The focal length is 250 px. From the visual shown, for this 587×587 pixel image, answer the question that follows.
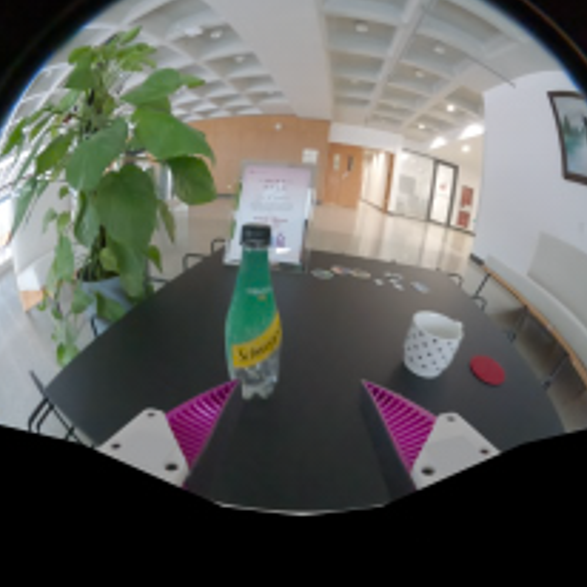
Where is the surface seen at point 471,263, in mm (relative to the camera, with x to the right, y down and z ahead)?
(2754, -457, 3122)

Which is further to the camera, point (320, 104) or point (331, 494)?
point (320, 104)

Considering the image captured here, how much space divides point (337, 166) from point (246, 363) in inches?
306.28

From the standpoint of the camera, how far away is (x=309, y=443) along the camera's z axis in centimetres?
24.0

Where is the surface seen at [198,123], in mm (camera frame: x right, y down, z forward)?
(-3325, -5751, 6555)

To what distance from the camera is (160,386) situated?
0.282 meters

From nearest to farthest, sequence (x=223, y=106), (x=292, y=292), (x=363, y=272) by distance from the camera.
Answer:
1. (x=292, y=292)
2. (x=363, y=272)
3. (x=223, y=106)

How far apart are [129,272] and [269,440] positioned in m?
0.593

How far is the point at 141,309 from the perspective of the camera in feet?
1.465

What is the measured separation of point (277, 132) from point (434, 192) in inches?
214.49

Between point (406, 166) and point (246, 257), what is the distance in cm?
839.8

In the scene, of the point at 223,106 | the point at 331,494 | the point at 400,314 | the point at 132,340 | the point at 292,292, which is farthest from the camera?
the point at 223,106

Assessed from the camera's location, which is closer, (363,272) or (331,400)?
(331,400)

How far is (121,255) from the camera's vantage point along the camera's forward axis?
545 millimetres

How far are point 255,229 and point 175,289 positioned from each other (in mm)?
410

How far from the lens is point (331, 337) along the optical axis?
1.445 ft

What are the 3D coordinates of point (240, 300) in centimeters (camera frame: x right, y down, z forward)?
(-5.2, 0.7, 24.4)

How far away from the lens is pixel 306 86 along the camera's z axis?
3.762 m

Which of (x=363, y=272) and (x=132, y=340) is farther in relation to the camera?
(x=363, y=272)

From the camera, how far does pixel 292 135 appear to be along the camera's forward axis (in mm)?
6577

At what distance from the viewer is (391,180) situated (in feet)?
22.581

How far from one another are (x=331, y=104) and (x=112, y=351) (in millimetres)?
6541

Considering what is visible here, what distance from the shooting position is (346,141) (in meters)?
6.506
